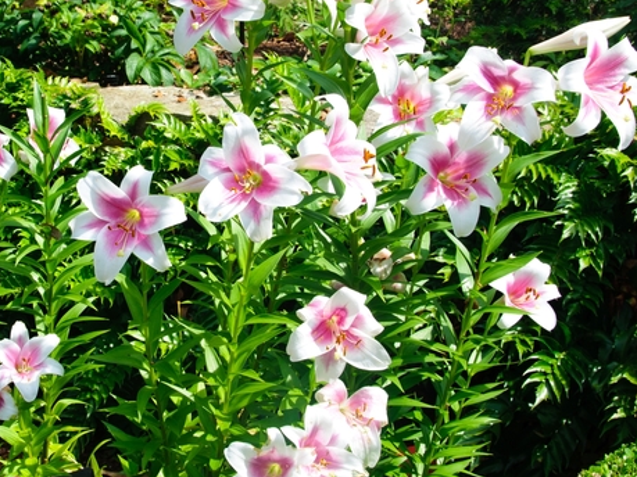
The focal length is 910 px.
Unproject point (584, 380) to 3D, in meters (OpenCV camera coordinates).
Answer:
(0.97, 0.52, 3.41)

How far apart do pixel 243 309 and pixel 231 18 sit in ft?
2.10

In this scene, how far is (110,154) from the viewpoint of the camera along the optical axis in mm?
3905

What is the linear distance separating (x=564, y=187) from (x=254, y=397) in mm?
1855

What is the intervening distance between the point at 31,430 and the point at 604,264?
7.00 feet

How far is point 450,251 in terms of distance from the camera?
3.27m

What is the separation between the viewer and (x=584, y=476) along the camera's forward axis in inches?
111

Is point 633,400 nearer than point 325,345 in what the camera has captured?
No

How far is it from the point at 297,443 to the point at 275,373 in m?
0.34

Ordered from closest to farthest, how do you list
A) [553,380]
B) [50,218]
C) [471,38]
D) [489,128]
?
1. [489,128]
2. [50,218]
3. [553,380]
4. [471,38]

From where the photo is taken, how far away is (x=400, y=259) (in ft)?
7.58

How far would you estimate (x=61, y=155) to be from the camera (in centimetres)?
258

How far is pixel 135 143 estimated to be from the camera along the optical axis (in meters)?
4.03

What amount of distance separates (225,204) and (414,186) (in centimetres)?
53

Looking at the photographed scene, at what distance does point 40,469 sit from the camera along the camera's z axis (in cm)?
263

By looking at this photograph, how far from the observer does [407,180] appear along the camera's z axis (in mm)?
2213

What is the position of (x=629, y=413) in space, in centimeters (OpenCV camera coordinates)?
(111, 63, 333)

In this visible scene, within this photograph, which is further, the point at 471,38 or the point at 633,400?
the point at 471,38

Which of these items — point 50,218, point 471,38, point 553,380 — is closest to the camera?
point 50,218

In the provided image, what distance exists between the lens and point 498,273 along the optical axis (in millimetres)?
2203

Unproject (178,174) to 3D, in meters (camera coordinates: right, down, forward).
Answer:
(-0.60, -0.28, 3.89)

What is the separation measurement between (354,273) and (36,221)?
146 cm

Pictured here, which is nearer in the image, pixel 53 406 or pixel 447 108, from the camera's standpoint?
pixel 447 108
